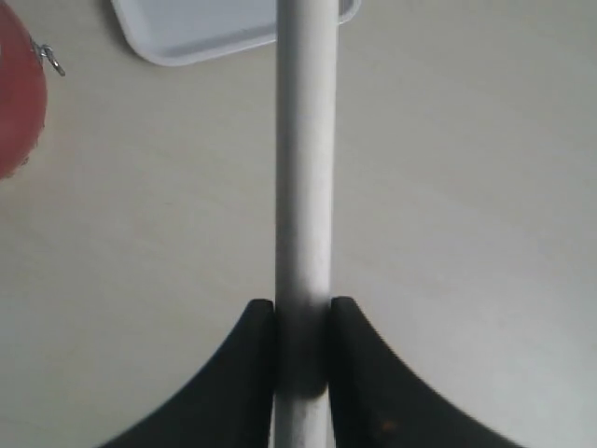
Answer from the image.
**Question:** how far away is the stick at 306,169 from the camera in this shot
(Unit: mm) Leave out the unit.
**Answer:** 98

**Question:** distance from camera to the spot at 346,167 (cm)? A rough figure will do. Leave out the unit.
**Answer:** 38

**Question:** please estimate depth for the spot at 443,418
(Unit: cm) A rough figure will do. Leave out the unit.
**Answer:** 7

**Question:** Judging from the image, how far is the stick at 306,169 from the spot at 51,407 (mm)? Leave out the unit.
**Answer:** 292

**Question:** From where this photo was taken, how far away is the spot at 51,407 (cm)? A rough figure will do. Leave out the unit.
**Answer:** 30

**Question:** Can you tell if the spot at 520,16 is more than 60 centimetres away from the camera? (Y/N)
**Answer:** N.

